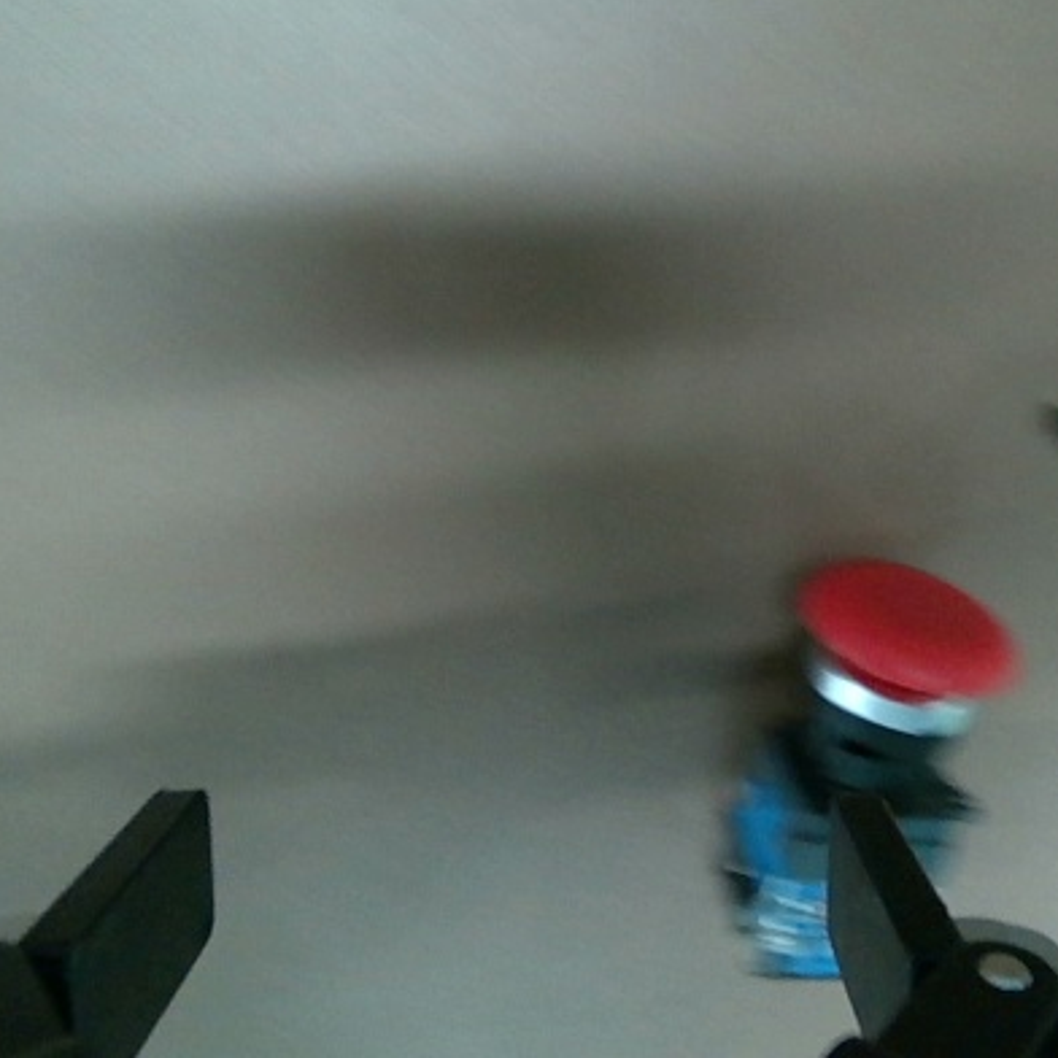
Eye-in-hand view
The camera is 7.0 in above the table.
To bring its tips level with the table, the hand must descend 1.6 in.
